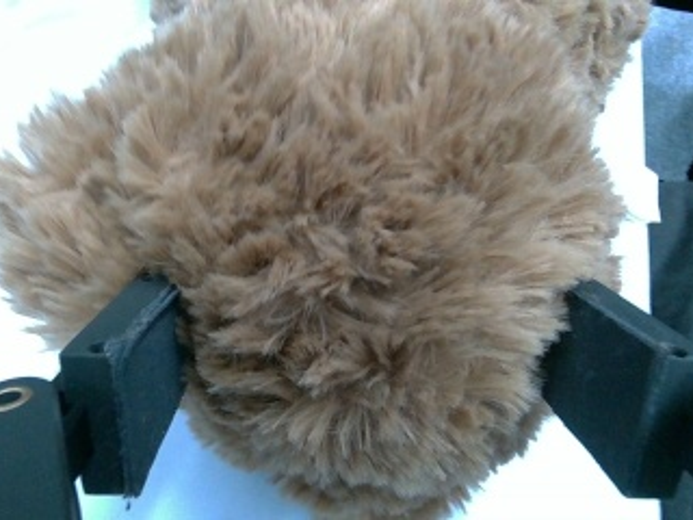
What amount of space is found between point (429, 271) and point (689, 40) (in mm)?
1799

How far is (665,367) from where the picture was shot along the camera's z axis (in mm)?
70

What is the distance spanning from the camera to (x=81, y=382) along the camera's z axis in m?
0.06

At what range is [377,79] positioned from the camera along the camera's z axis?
8.6 centimetres

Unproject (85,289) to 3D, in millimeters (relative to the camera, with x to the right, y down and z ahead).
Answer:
(-50, 6, 87)

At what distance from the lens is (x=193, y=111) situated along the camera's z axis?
0.280 ft

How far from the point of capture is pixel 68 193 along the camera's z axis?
8.9 cm

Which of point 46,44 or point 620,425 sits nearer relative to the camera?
point 620,425

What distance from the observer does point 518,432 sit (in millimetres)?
93

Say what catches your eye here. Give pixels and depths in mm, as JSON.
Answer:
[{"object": "bear", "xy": [345, 196], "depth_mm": 79}]

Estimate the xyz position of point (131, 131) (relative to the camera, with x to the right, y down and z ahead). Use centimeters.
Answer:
(-4.0, -2.4, 8.4)

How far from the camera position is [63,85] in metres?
0.26

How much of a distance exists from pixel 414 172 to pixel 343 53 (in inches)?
1.07

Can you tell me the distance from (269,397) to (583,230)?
6.4 centimetres

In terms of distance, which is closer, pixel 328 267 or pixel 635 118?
pixel 328 267

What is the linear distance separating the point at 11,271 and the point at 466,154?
0.290 feet

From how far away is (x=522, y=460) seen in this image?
165mm
